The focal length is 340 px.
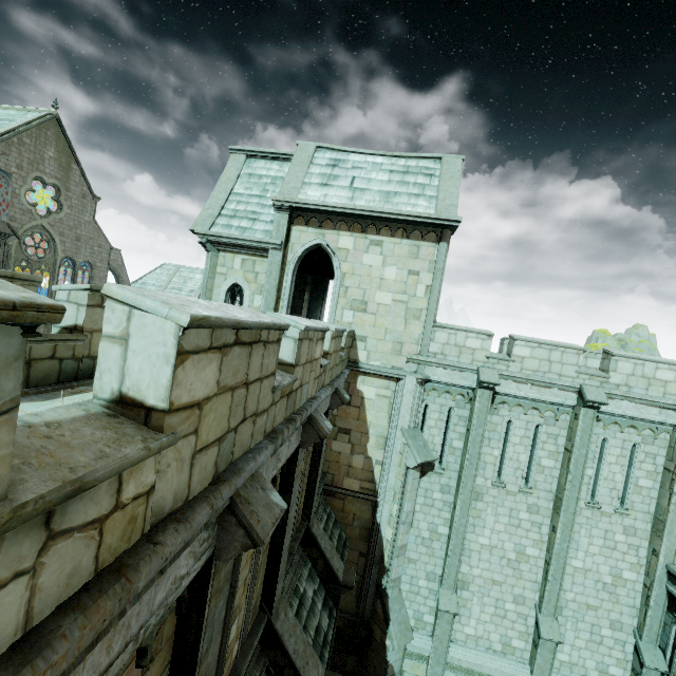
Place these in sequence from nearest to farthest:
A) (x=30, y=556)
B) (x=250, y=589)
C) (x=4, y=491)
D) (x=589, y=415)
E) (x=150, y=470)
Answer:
(x=4, y=491), (x=30, y=556), (x=150, y=470), (x=250, y=589), (x=589, y=415)

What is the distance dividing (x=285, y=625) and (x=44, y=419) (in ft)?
23.5

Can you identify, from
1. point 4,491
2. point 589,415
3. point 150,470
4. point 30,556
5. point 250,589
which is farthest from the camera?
point 589,415

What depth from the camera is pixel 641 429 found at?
38.5ft

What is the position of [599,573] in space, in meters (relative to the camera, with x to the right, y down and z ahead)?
(9.19, 8.26, 11.88)

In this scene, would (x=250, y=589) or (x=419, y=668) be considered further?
(x=419, y=668)

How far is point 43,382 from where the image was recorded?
15.9ft

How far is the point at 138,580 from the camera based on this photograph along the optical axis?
190cm

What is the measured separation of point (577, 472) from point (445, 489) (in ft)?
14.6

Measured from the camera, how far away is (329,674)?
274 inches

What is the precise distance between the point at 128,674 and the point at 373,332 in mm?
11003

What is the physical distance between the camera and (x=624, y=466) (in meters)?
11.8

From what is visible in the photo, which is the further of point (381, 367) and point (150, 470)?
point (381, 367)

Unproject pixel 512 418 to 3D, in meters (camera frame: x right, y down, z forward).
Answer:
(6.39, 2.95, 12.36)

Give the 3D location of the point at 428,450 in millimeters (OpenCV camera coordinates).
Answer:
(3269, 4072, 12234)

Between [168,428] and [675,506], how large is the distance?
16.0m

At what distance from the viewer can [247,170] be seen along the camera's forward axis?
15.0 meters

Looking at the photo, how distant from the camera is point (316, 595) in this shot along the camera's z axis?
9234 millimetres

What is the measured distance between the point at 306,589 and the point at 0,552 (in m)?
9.67

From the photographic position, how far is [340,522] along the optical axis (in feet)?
43.2

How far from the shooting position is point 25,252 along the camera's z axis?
106 feet

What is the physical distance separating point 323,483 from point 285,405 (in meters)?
8.45
